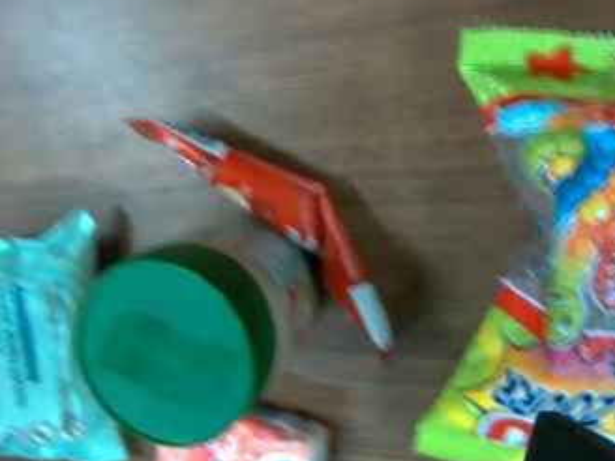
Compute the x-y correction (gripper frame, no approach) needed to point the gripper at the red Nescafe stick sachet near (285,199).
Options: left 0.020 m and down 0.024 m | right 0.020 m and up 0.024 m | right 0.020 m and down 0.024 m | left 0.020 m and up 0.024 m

right 0.020 m and down 0.024 m

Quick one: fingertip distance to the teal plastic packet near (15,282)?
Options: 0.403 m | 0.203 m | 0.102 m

0.203 m

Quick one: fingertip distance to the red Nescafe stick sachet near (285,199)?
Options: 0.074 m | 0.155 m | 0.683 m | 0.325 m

0.155 m

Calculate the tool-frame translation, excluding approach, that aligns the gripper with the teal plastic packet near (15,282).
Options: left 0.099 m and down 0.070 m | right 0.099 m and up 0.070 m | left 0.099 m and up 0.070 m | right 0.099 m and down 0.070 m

left 0.099 m and down 0.070 m

